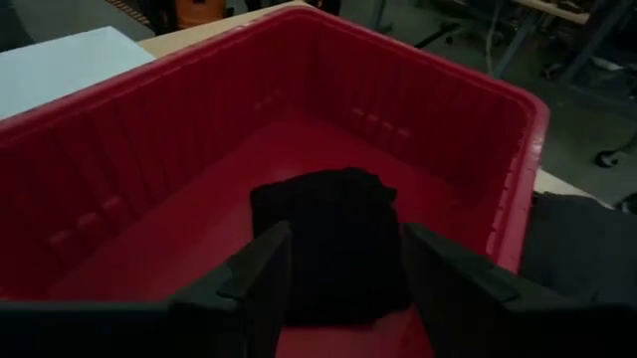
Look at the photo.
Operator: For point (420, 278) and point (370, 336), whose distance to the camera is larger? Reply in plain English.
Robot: Point (370, 336) is further.
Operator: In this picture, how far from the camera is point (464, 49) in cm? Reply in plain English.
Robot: Estimated at 320.8 centimeters.
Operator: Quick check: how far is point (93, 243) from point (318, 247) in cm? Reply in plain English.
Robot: 28.6 centimeters or so.
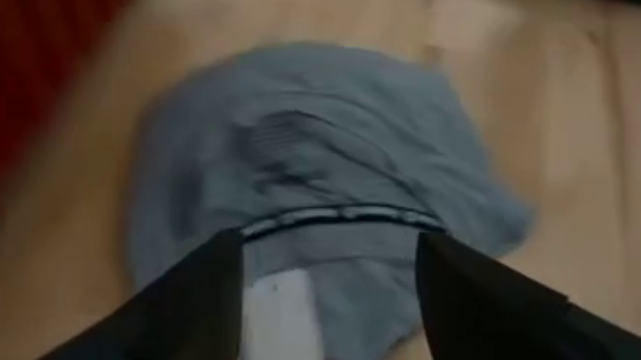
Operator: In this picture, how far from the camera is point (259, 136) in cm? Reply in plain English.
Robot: Estimated at 30.1 centimeters.
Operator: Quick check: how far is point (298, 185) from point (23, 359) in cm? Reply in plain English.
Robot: 16.5 centimeters or so.
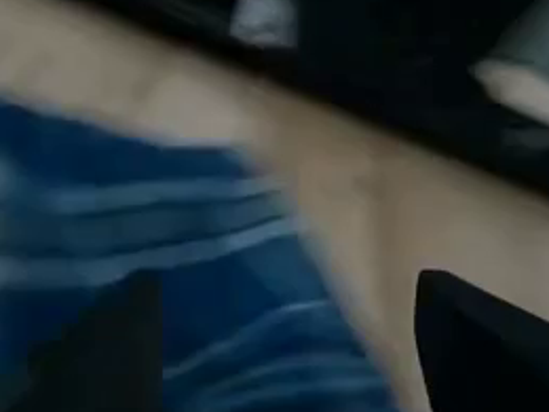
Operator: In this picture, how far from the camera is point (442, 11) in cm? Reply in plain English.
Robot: Estimated at 16.6 centimeters.
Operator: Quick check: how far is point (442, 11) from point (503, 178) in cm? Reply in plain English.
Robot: 31.6 centimeters or so.
